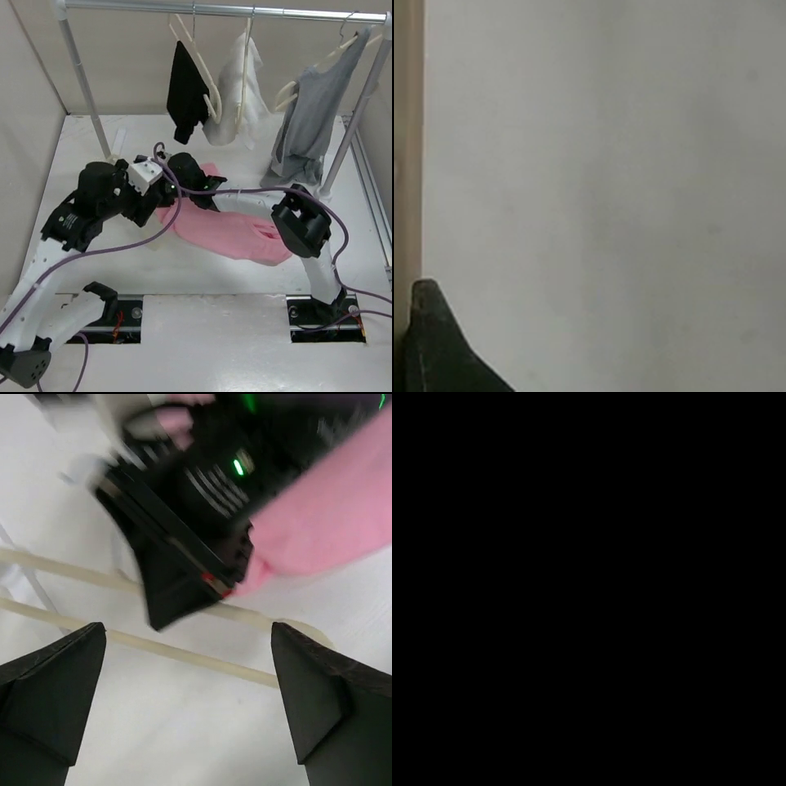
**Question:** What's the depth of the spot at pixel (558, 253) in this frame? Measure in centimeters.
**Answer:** 28.9cm

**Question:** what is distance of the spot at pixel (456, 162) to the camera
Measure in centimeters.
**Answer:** 32.6cm

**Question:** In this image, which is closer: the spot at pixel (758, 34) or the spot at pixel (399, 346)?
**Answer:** The spot at pixel (399, 346)

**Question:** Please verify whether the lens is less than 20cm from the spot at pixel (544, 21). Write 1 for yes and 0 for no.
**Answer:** 0

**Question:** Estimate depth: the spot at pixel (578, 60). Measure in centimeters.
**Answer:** 27.5cm

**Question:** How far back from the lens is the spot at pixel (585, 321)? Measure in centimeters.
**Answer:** 28.2cm

